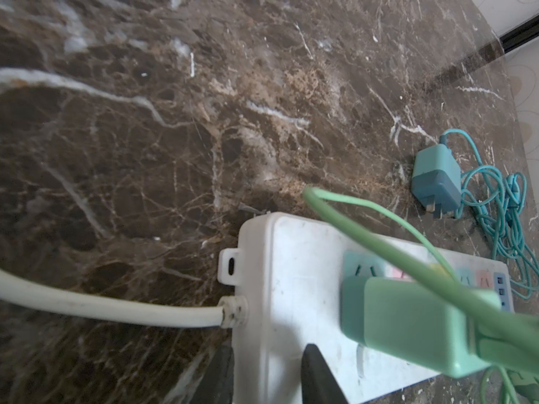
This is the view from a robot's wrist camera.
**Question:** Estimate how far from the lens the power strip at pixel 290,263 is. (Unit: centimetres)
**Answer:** about 10 cm

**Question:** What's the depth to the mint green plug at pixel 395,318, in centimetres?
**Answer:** about 9 cm

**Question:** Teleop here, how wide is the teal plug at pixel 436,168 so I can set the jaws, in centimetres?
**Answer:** about 4 cm

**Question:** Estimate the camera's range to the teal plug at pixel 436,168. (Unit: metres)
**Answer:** about 0.21 m

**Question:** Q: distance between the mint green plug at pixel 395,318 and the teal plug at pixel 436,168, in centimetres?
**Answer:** about 17 cm

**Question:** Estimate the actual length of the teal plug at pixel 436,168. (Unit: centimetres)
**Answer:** about 6 cm

